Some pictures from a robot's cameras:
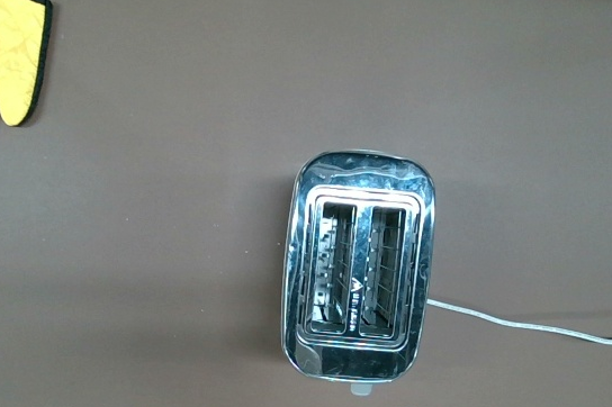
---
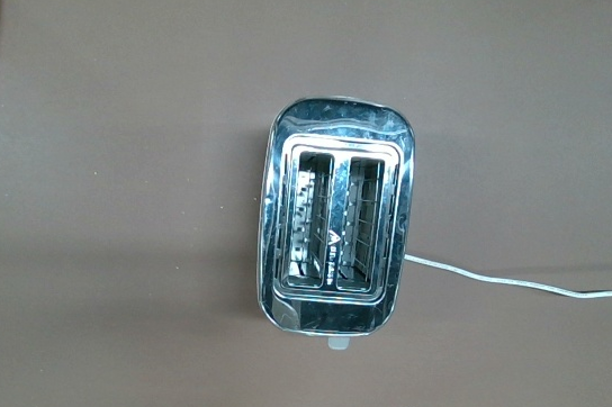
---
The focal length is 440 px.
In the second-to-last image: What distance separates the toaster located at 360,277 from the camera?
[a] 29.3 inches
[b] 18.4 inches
b
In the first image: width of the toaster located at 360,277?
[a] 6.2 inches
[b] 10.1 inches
a
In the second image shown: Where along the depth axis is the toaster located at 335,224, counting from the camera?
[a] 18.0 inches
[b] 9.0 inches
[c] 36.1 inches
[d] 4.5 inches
a
